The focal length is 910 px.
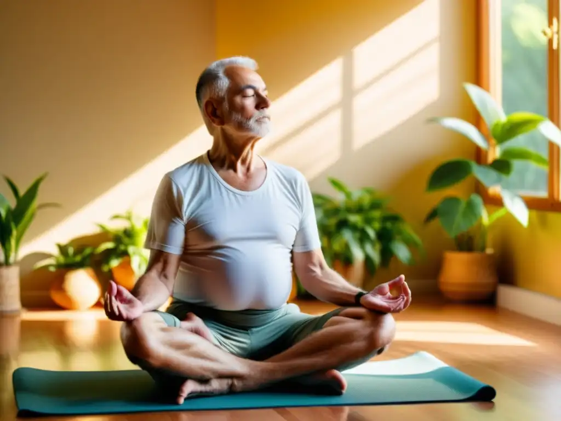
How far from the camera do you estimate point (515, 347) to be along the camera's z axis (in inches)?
161

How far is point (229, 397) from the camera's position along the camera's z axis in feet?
9.87

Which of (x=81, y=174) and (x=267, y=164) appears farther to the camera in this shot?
(x=81, y=174)

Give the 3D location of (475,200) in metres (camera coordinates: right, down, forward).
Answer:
(1.18, -0.06, 5.51)

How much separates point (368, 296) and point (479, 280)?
270 cm

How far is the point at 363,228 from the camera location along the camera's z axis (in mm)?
5656

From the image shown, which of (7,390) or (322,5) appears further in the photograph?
(322,5)

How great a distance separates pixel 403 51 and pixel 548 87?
120 cm

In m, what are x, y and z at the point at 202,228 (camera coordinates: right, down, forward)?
(-0.27, 0.06, 3.12)

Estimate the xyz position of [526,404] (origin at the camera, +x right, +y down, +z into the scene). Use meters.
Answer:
(0.80, 0.63, 2.96)

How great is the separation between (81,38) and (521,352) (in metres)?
3.38

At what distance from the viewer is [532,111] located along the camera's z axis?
5469mm

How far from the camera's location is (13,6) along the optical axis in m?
5.68

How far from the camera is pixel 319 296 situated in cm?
327

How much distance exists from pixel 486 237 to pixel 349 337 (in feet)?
9.56

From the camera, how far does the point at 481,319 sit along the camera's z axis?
4.96 metres

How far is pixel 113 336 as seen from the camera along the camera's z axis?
14.8 feet

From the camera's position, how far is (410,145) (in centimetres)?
607

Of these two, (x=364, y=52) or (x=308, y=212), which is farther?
(x=364, y=52)

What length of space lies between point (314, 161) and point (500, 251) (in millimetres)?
1335

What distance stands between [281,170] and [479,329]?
1.81 m
